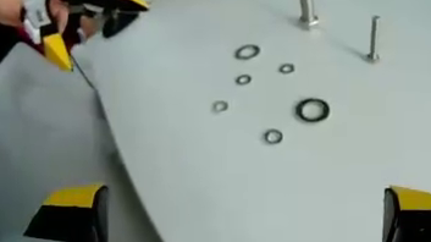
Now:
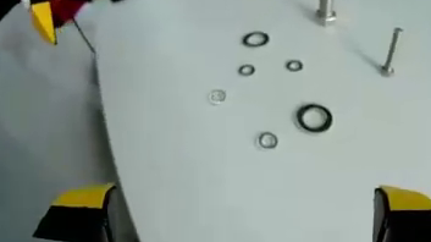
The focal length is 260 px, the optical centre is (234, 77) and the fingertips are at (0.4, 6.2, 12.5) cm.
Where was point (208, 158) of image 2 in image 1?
[219, 161]
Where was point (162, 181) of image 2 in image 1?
[180, 191]
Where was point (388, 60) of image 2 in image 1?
[372, 47]
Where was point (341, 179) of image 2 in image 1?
[345, 160]
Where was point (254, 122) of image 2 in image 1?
[257, 123]
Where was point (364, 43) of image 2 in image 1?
[347, 38]
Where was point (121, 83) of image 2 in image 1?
[128, 108]
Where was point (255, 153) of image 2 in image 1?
[261, 150]
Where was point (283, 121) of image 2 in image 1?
[284, 117]
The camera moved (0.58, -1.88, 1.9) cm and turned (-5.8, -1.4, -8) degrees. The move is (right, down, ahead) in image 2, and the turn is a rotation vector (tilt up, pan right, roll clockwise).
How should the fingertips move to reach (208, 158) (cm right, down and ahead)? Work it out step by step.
In image 1: (219, 161)
Lens distortion: small
Without the rotation = (219, 161) rotated by (5.8, 1.4, 8) degrees = (216, 130)
Shift in y = 130 - 158 = -28 px
Pixels from centre = 130 - 77 = 53 px
Depth = (focal length * move down - pixels from centre * move ahead) / shift = (260 * (-1.88) - 53 * 1.9) / (-28) = (-488.8 - 100.7) / (-28) = -589.5 / (-28) = 21.1 cm
Right of the camera ≈ -2.2 cm
Down from the camera ≈ 6.8 cm
From the fingertips = (right, down, depth) - fingertips = (-2.2, 6.8, 21.1) - (0.4, 6.2, 12.5) = (-2.6, 0.6, 8.6) cm
Is that point where the fingertips would close? no
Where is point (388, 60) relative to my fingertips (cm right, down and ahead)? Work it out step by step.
In image 1: (372, 47)
Lens distortion: too large to triangulate
Estimated depth ≈ 24.3 cm
Right of the camera ≈ 16.6 cm
Down from the camera ≈ -1.8 cm
From the fingertips = (right, down, depth) - fingertips = (16.6, -1.8, 24.3) - (0.4, 6.2, 12.5) = (16.2, -8.0, 11.8) cm
Is that point where the fingertips would close? no
